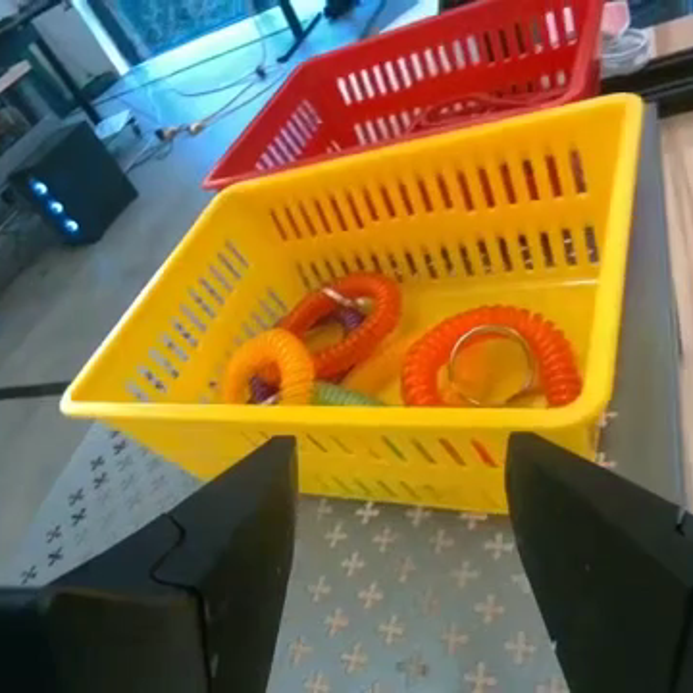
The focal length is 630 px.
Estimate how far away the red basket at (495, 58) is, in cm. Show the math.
Actual span ≈ 14.8 cm
Edges: (255, 118), (597, 33)
Span in pixels = √((597 − 255)² + (118 − 33)²) = 352 px
Distance = focal length × actual span / span in pixels = 630 × 14.8 / 352 = 26.5 cm
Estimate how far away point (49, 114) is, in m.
3.591
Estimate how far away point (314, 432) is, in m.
0.141
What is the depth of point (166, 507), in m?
0.214
